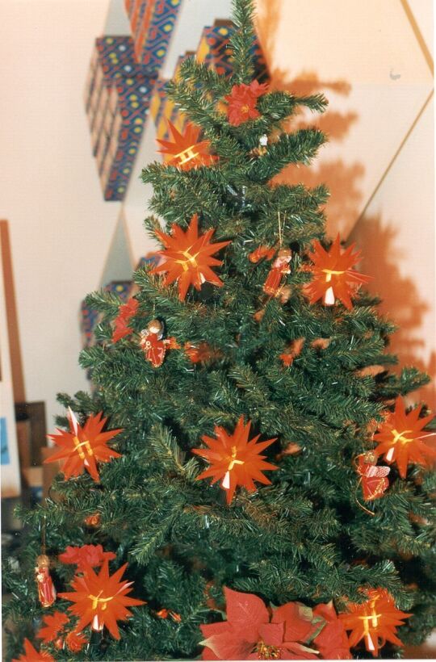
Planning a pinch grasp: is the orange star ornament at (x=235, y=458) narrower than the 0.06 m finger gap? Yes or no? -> No.
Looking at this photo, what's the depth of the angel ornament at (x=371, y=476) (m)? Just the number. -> 1.42
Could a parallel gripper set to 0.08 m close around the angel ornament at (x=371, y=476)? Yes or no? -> Yes.
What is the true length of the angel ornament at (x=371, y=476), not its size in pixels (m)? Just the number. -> 0.07
